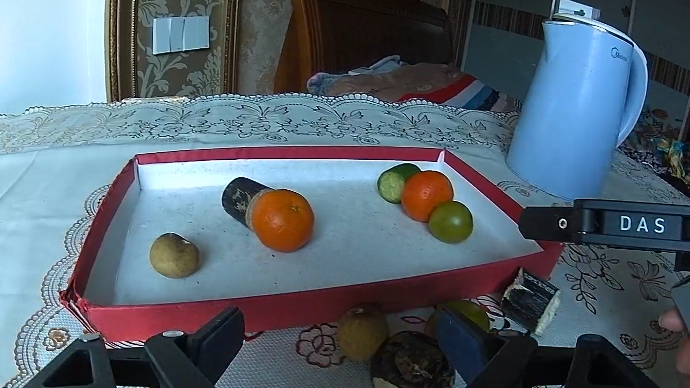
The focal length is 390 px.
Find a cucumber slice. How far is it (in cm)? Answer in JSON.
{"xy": [392, 181], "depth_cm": 33.4}
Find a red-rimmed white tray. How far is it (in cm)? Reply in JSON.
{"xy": [366, 252], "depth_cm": 27.9}
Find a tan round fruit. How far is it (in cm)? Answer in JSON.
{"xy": [175, 257], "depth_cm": 21.5}
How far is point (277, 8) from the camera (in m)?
1.139
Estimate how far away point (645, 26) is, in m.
2.188
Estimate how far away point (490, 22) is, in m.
3.114
